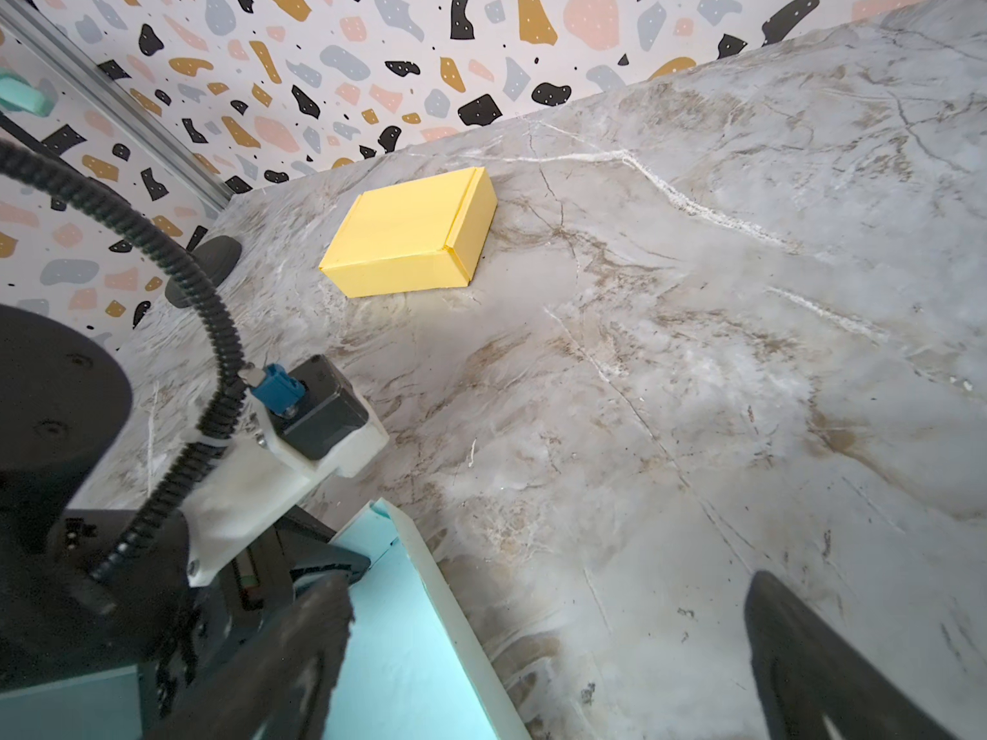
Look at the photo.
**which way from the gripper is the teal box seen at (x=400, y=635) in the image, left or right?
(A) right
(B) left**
B

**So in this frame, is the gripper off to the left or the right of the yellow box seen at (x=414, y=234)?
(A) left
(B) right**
B

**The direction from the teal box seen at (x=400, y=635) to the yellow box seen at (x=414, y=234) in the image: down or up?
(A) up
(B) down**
A

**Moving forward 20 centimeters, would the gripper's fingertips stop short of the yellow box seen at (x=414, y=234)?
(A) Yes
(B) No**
A

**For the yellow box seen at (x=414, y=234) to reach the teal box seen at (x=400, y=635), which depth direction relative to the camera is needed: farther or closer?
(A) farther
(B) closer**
B

